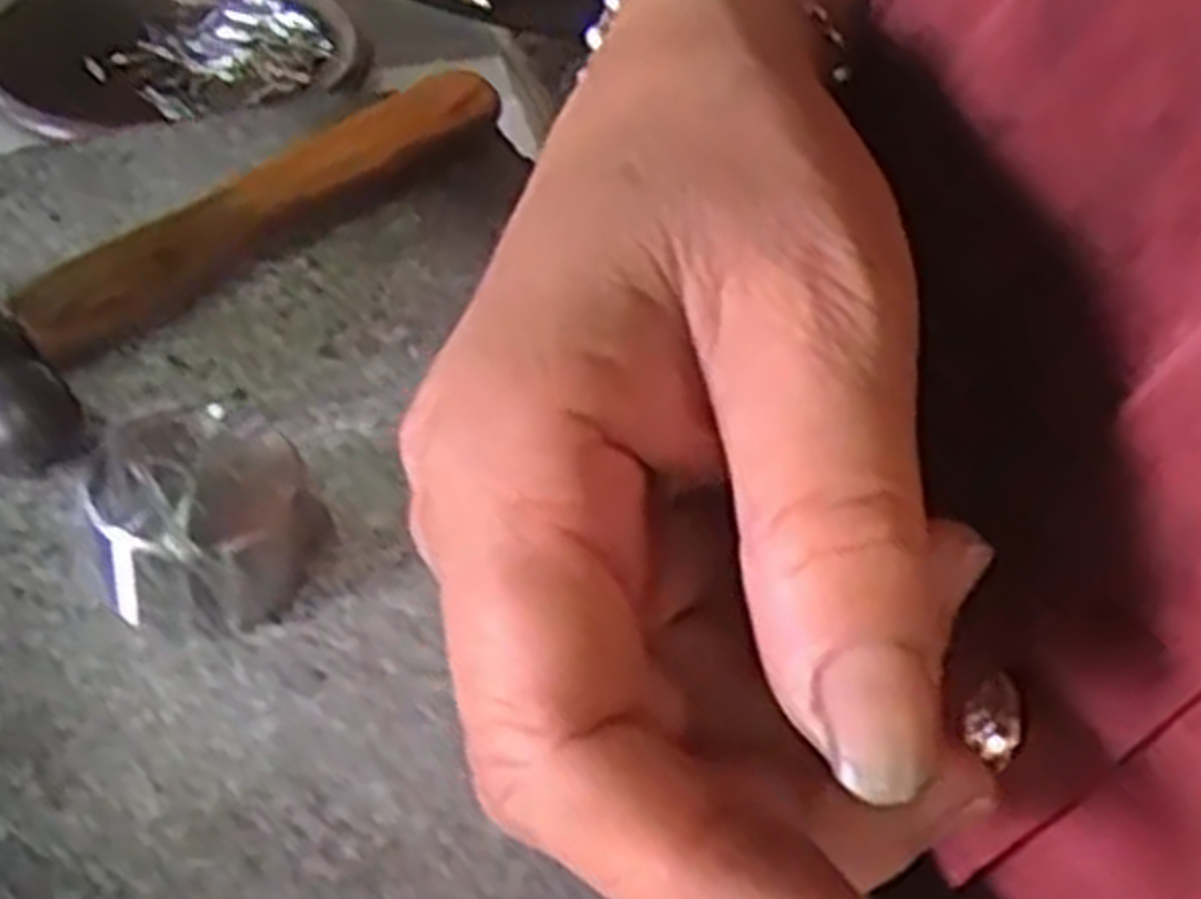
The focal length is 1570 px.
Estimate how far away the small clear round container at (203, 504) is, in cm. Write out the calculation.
Edge pixels: (84, 517), (330, 519)
True span ~ 3.9 cm
Apparent span = sqrt((330 - 84)**2 + (519 - 517)**2) = 246 px
Distance = focal length * true span / apparent span = 1570 * 3.9 / 246 = 24.9 cm
